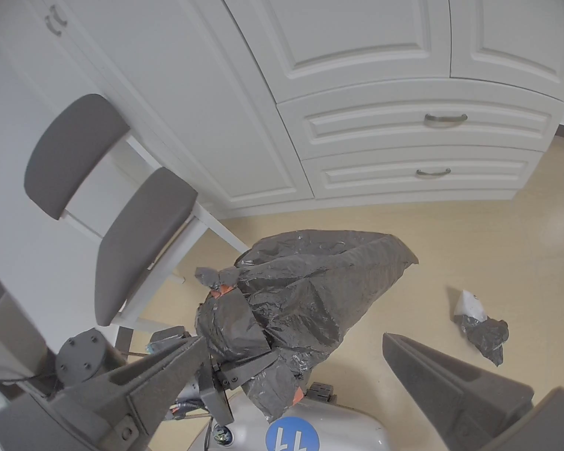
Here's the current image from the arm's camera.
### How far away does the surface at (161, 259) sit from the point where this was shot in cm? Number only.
37.1

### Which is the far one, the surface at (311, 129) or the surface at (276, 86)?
surface at (311, 129)

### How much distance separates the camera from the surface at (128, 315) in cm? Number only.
34.9

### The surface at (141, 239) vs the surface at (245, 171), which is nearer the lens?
surface at (141, 239)

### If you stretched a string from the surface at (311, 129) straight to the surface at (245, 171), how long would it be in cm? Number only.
27.4

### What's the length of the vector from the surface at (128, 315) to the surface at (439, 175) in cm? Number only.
90.9

